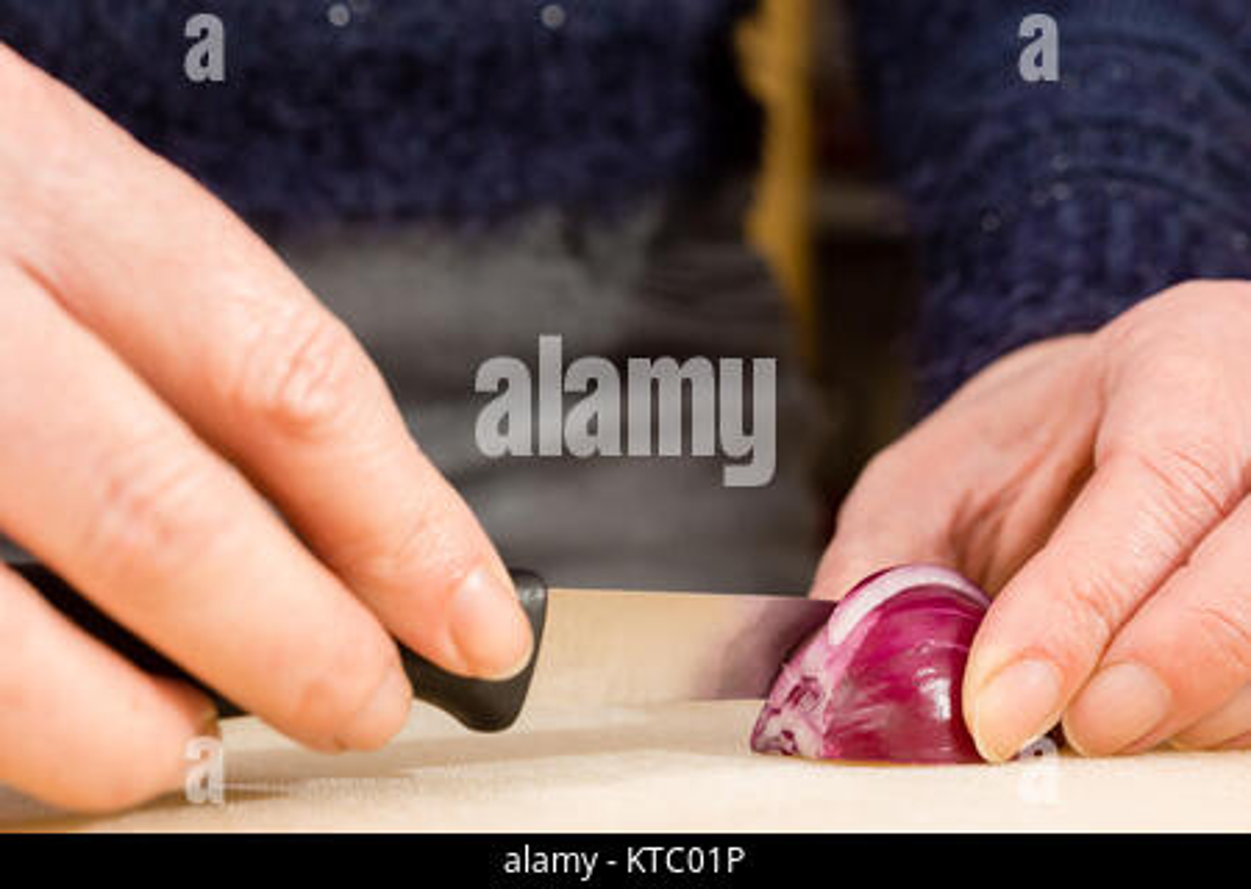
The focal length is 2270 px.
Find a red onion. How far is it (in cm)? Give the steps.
Position in the image: (879, 673)
Endpoints: (785, 754), (979, 590)
Size in the image = sqrt((979 - 785)**2 + (754 - 590)**2) = 254 px
True size ~ 4.3 cm
Distance from the camera = focal length * true size / size in the image = 2270 * 4.3 / 254 = 38.4 cm
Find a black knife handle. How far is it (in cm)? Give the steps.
Position in the image: (421, 673)
Endpoints: (15, 568), (526, 684)
Size in the image = sqrt((526 - 15)**2 + (684 - 568)**2) = 524 px
True size ~ 8.6 cm
Distance from the camera = focal length * true size / size in the image = 2270 * 8.6 / 524 = 37.3 cm
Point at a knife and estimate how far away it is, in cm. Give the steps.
Position in the image: (562, 645)
Endpoints: (12, 568), (807, 634)
Size in the image = sqrt((807 - 12)**2 + (634 - 568)**2) = 798 px
True size ~ 14.0 cm
Distance from the camera = focal length * true size / size in the image = 2270 * 14.0 / 798 = 39.8 cm
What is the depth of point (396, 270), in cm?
57.0
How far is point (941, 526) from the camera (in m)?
0.465
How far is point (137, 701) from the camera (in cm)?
34.4
